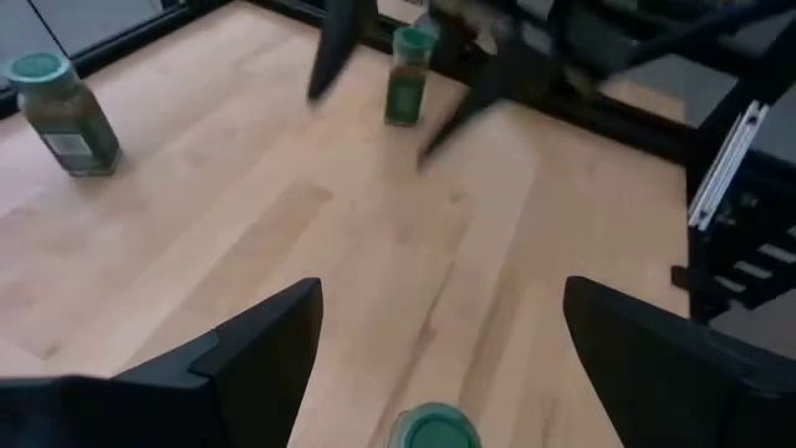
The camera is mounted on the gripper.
Suppose the green lid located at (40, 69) stays put and the green-lidded spice jar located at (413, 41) is blown toward it. Would the green-lidded spice jar drift to the right in the photo? No
Which would a vertical shutter slit moving right-to-left across the frame expose last, the green lid or the green-lidded spice jar? The green lid
